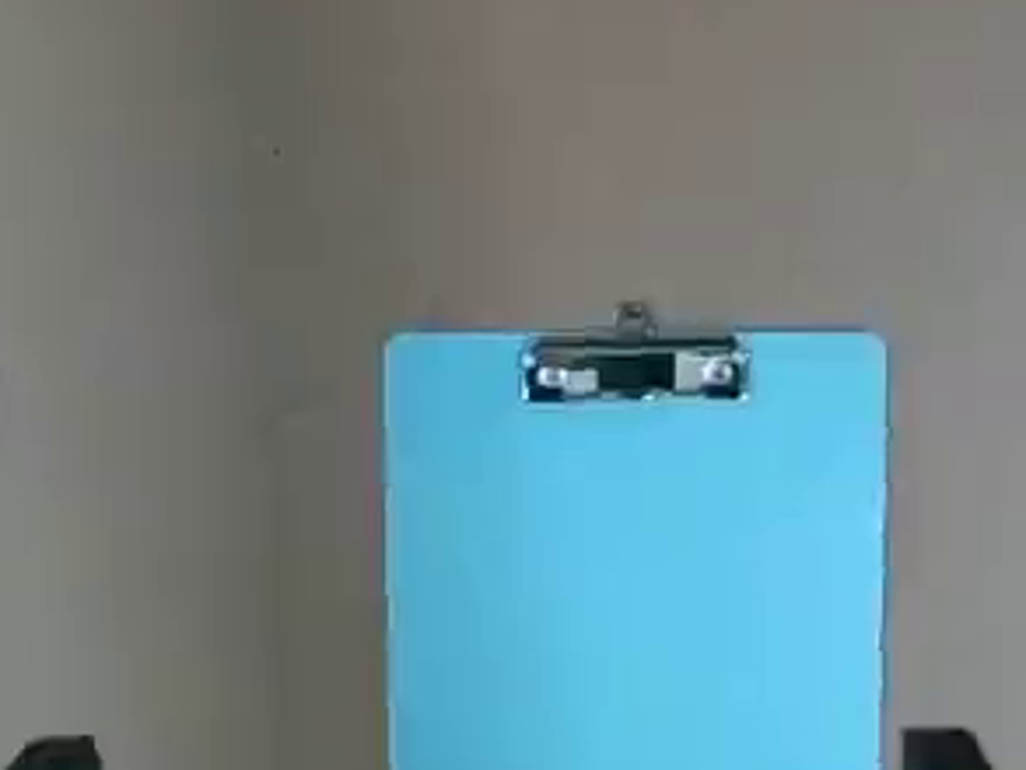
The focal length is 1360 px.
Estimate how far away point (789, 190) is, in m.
0.597
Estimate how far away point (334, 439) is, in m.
0.597
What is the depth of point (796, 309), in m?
0.600
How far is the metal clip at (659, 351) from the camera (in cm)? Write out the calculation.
Physical size ≈ 9.5 cm
Opposite edges: (530, 351), (747, 351)
Size in pixels = 747 − 530 = 217 px
Distance from the camera = focal length × physical size / size in pixels = 1360 × 9.5 / 217 = 59.5 cm
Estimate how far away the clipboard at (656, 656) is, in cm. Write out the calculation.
Physical size ≈ 22.0 cm
Opposite edges: (390, 656), (880, 656)
Size in pixels = 880 − 390 = 490 px
Distance from the camera = focal length × physical size / size in pixels = 1360 × 22.0 / 490 = 61.1 cm
